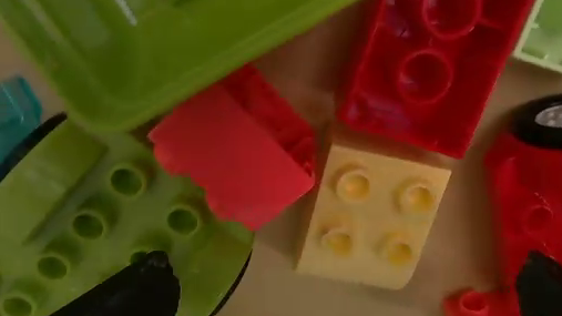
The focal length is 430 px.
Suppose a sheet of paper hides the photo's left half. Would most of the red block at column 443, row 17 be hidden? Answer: no
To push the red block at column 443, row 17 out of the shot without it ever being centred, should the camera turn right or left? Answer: left
